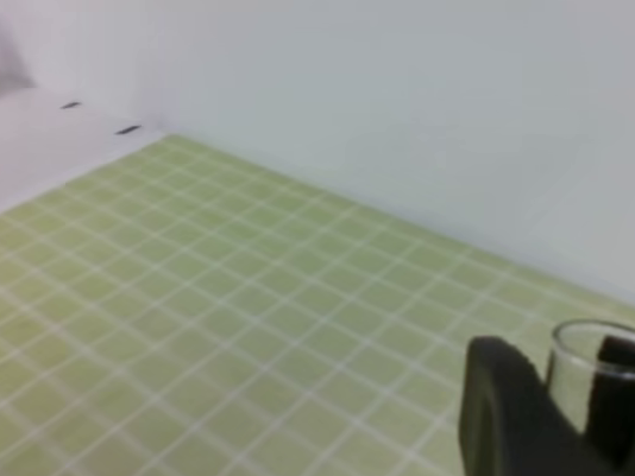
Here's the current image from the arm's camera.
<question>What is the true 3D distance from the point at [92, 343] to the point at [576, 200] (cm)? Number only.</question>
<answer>44.3</answer>
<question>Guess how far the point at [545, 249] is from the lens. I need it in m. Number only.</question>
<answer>0.698</answer>
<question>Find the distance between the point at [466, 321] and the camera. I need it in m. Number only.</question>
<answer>0.644</answer>
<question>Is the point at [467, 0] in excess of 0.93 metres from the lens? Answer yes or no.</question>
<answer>no</answer>
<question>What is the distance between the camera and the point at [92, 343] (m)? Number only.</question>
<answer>0.622</answer>
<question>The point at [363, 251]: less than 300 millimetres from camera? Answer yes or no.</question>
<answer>no</answer>
